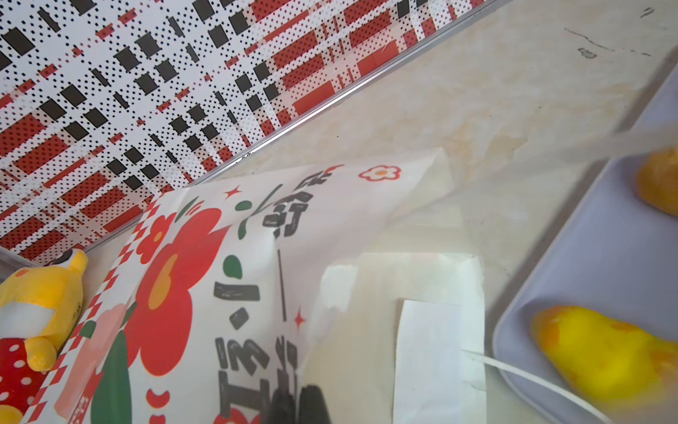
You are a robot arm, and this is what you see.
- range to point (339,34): 48.7 cm.
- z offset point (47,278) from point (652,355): 13.9 cm.
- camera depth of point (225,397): 11.6 cm.
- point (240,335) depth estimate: 12.0 cm.
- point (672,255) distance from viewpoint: 25.8 cm.
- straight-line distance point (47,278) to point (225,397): 37.1 cm.
